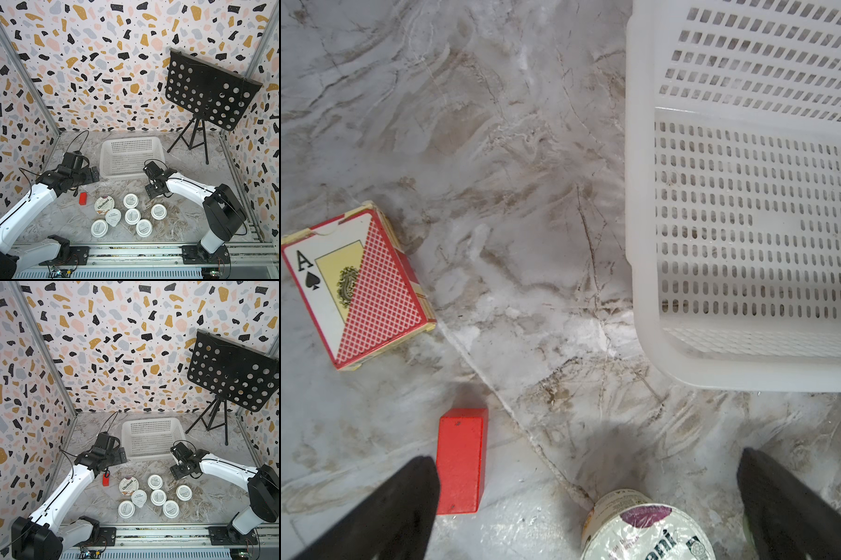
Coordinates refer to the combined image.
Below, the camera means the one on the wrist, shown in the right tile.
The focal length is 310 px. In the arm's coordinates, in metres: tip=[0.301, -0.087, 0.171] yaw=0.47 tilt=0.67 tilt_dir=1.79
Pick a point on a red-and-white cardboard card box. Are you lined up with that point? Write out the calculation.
Red-and-white cardboard card box: pixel (355, 286)
Where the gripper would land, going straight down: (551, 394)
Gap right in the image ≈ -0.137 m
Gap up in the image ≈ 0.073 m
Image right, in the arm's axes = (cos(yaw), sin(yaw)) = (cos(0.47), sin(0.47)) = (0.892, 0.453)
Image up, in the arm's axes = (-sin(yaw), cos(yaw)) = (-0.453, 0.892)
Move = gap right * image right + gap up * image up = -0.137 * (0.892, 0.453) + 0.073 * (-0.453, 0.892) = (-0.155, 0.003) m
New position = tip + move = (0.301, -0.087) + (-0.155, 0.003) = (0.146, -0.084) m
Length of the move = sqrt((-0.155)^2 + 0.003^2) = 0.155 m
Lined up (within 0.02 m)? 0.155 >= 0.02, so no
